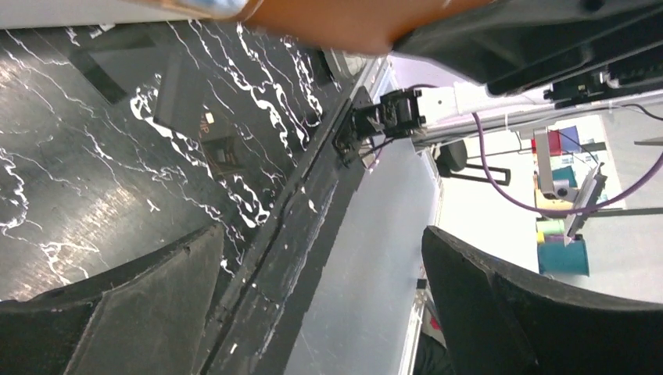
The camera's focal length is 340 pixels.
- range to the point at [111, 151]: 30.9 cm
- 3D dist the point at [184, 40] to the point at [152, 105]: 9.3 cm
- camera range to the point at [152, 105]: 34.5 cm
